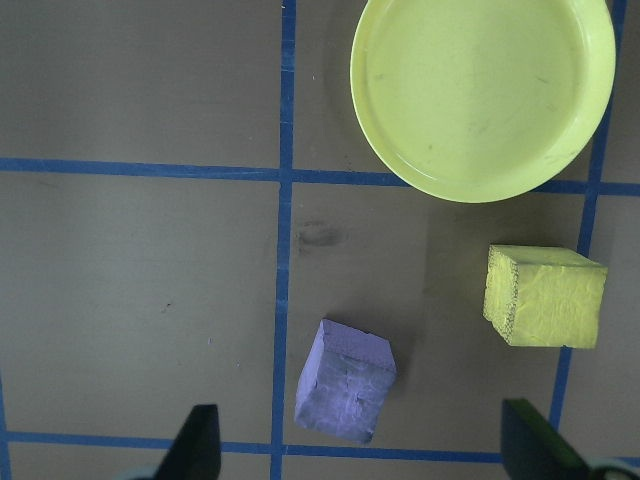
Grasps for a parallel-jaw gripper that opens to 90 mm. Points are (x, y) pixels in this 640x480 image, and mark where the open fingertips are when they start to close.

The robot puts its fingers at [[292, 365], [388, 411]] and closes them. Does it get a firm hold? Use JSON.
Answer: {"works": true}

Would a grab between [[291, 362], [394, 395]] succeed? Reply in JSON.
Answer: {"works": true}

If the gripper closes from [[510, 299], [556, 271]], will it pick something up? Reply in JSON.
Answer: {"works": false, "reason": "too_narrow"}

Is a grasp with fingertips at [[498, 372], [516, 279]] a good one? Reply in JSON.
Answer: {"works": false, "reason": "finger_hits_object"}

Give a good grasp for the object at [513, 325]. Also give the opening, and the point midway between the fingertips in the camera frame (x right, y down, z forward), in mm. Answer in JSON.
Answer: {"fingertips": [[499, 338], [584, 250]], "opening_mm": 90, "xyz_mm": [163, 42, 346]}

